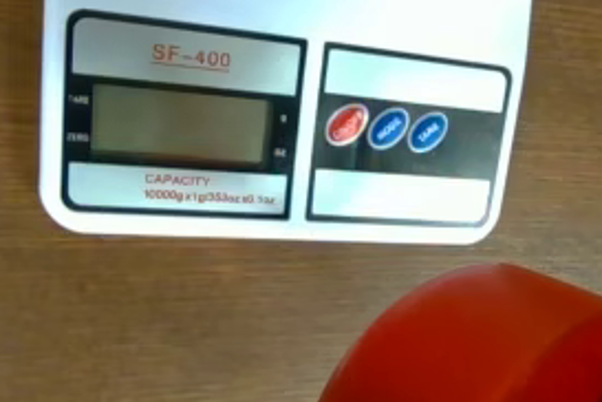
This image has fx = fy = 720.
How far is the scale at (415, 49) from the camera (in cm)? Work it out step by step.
Actual size ≈ 15.2 cm
Edge pixels: (45, 37), (526, 52)
Size in pixels = sqrt((526 - 45)^2 + (52 - 37)^2) = 481 px
Depth = focal length * actual size / size in pixels = 720 * 15.2 / 481 = 22.8 cm
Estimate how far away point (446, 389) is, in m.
0.086
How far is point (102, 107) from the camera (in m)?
0.202
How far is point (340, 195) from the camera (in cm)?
23.5
